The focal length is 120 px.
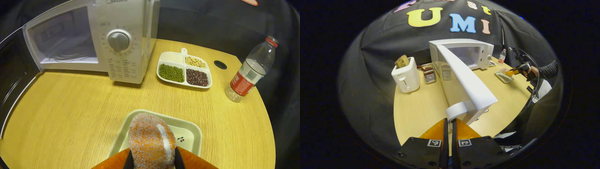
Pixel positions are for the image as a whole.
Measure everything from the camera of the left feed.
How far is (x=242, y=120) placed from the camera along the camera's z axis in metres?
0.226

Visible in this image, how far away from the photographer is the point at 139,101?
0.260 m

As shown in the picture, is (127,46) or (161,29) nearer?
(127,46)

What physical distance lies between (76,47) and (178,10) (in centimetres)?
41.5

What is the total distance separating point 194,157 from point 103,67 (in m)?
0.285

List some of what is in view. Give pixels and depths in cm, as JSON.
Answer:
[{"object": "tray", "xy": [188, 132], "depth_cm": 20.5}, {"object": "bottle", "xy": [250, 70], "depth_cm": 19.6}, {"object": "tabletop", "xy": [70, 111], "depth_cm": 22.5}, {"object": "food", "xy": [152, 146], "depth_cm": 11.2}, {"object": "divided dish", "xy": [184, 68], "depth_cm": 33.3}, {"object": "microwave", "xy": [122, 36], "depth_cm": 18.4}]

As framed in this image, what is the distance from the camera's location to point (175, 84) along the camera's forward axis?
0.303 metres

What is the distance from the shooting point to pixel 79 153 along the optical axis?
0.160m

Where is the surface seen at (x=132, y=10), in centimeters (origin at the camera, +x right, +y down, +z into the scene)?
(-2.7, -12.9, 14.8)

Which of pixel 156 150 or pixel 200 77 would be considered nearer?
pixel 156 150

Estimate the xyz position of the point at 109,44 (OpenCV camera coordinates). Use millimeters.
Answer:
(-73, -84, 198)

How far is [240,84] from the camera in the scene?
23.4 centimetres

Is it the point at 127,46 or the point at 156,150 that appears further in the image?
the point at 127,46

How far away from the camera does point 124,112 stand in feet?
0.779

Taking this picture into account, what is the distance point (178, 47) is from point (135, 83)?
282 mm

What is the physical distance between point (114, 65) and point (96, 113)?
0.394 ft

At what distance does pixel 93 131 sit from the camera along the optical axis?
0.651 feet

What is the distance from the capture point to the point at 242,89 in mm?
233
